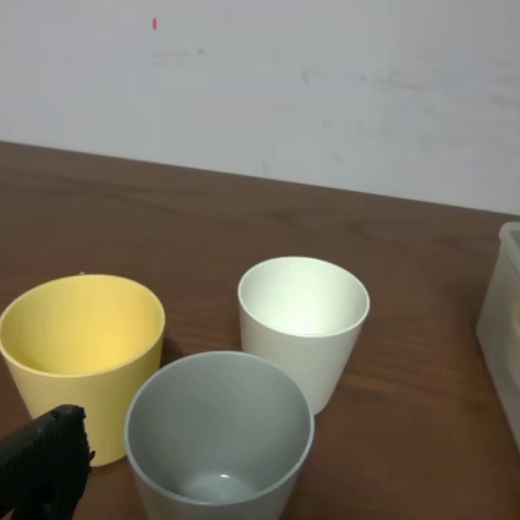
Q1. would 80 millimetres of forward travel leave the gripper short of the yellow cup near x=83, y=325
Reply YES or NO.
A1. YES.

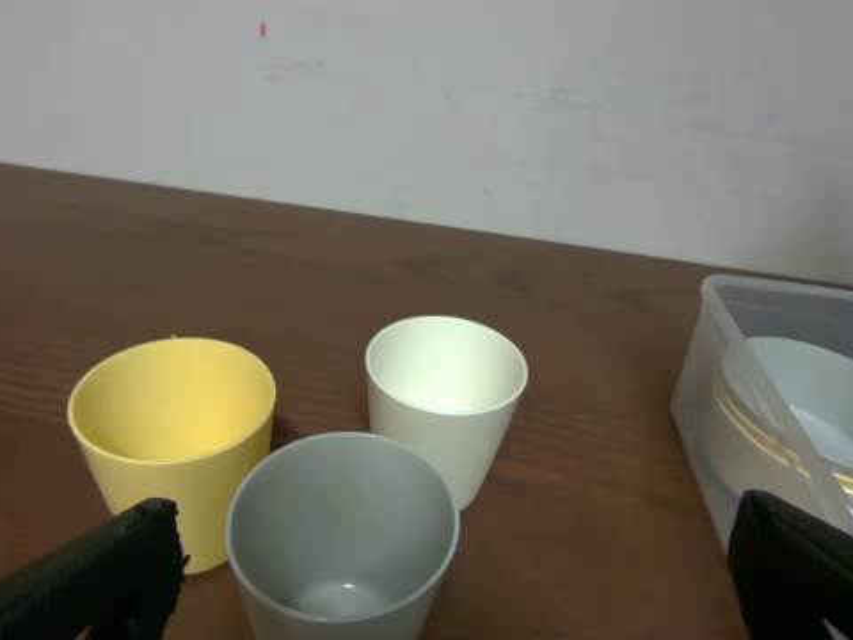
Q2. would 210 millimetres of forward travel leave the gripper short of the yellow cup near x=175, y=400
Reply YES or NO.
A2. NO.

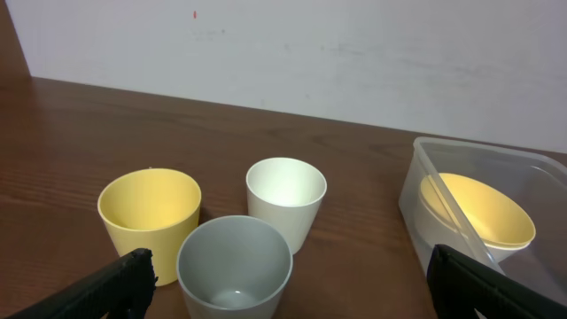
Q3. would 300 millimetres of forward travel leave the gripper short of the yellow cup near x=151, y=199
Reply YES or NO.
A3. NO.

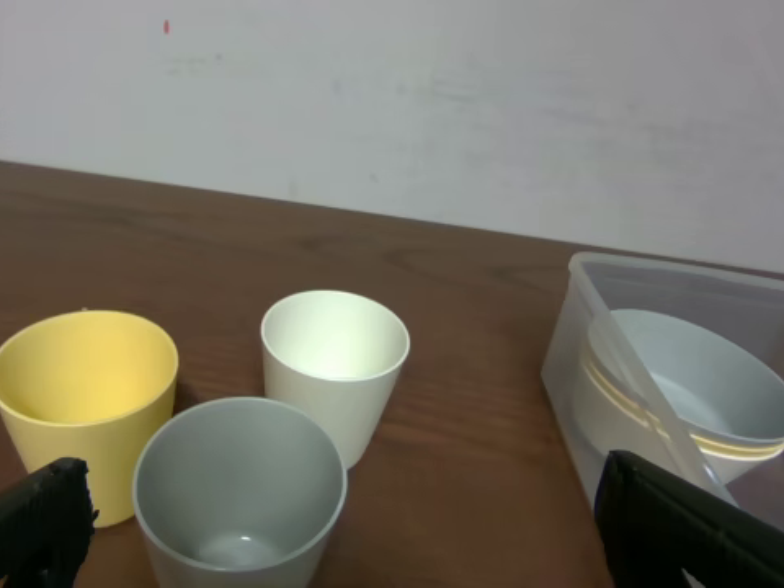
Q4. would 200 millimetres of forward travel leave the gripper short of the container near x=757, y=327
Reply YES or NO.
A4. YES.

